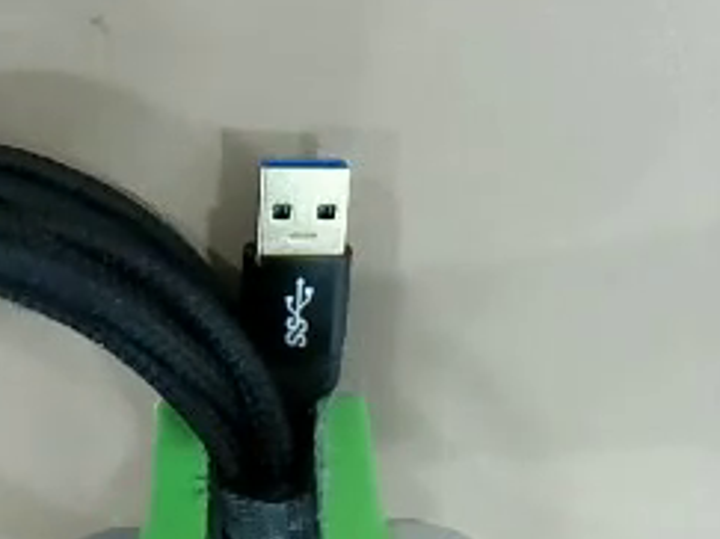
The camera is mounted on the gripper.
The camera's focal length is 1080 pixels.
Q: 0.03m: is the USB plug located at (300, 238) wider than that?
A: no
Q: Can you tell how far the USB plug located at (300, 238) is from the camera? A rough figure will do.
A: 14cm
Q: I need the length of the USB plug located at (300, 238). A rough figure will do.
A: 3cm
